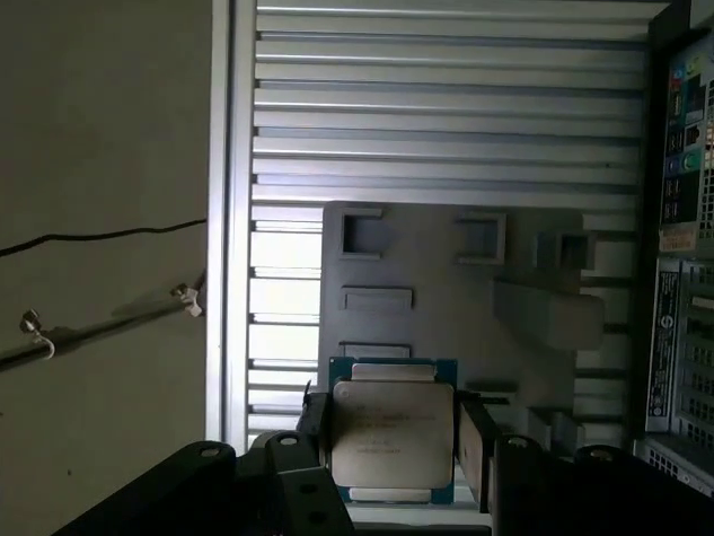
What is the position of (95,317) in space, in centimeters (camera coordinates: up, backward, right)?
(-13.7, -122.1, -72.3)

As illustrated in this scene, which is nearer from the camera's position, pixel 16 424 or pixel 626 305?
pixel 626 305

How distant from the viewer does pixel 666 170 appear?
351 millimetres

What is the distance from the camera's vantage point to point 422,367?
16.2cm

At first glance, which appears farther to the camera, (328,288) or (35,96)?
(35,96)

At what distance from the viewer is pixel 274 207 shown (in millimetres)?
379

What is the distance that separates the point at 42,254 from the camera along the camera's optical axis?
47.77 inches

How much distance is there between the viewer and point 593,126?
0.37 metres

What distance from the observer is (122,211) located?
47.63 inches

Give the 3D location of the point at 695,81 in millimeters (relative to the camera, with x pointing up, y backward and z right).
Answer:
(136, -324, 248)

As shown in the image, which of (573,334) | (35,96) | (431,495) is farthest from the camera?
(35,96)

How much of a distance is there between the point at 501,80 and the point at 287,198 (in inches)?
8.08

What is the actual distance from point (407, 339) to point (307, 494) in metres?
0.29

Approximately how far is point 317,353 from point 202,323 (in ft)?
3.04

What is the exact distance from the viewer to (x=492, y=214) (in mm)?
334

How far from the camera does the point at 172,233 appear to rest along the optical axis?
1210 millimetres

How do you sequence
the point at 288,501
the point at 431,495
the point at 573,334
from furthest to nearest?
the point at 573,334 → the point at 431,495 → the point at 288,501

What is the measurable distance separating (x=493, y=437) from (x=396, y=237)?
25.8cm

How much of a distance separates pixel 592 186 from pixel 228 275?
1.049ft

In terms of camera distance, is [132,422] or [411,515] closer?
[411,515]

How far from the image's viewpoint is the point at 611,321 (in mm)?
379

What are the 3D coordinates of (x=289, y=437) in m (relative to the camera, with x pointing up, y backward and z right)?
(-0.046, -0.121, -0.019)

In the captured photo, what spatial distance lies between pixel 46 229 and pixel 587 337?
54.58 inches
